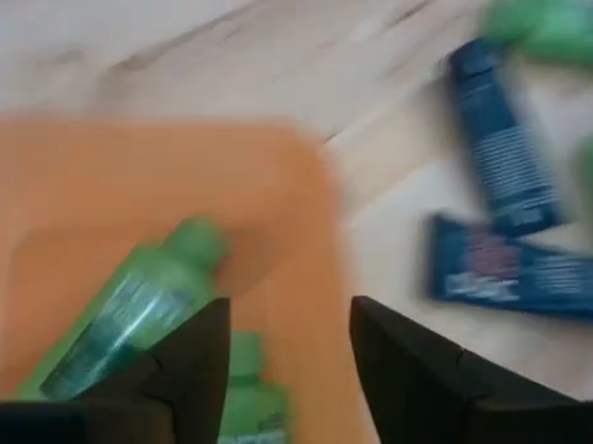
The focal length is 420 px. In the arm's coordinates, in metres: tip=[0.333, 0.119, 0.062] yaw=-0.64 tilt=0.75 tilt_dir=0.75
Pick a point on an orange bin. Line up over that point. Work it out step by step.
Orange bin: at (17, 200)
Where the gripper would land: (258, 342)
Error right in the image ≈ -0.104 m
Error up in the image ≈ 0.060 m
Image right, in the arm's axes = (cos(yaw), sin(yaw)) = (cos(-0.64), sin(-0.64)) = (0.802, -0.597)
Image up, in the arm's axes = (-sin(yaw), cos(yaw)) = (0.597, 0.802)
Move = error right × image right + error up × image up = -0.104 × (0.802, -0.597) + 0.060 × (0.597, 0.802) = (-0.048, 0.110) m
Target = tip + move = (0.333, 0.119) + (-0.048, 0.110) = (0.285, 0.229) m
Length of the move = √((-0.048)² + 0.110²) = 0.120 m
Lined up to begin with (within 0.02 m)? 0.120 ≥ 0.02, so no
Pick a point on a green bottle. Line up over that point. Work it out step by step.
Green bottle: at (158, 288)
Where the gripper would land: (258, 342)
Error right in the image ≈ -0.039 m
Error up in the image ≈ 0.015 m
Image right, in the arm's axes = (cos(yaw), sin(yaw)) = (cos(-0.64), sin(-0.64)) = (0.802, -0.597)
Image up, in the arm's axes = (-sin(yaw), cos(yaw)) = (0.597, 0.802)
Move = error right × image right + error up × image up = -0.039 × (0.802, -0.597) + 0.015 × (0.597, 0.802) = (-0.022, 0.035) m
Target = tip + move = (0.333, 0.119) + (-0.022, 0.035) = (0.311, 0.154) m
Length of the move = √((-0.022)² + 0.035²) = 0.041 m
Lined up to begin with (within 0.02 m)? 0.041 ≥ 0.02, so no
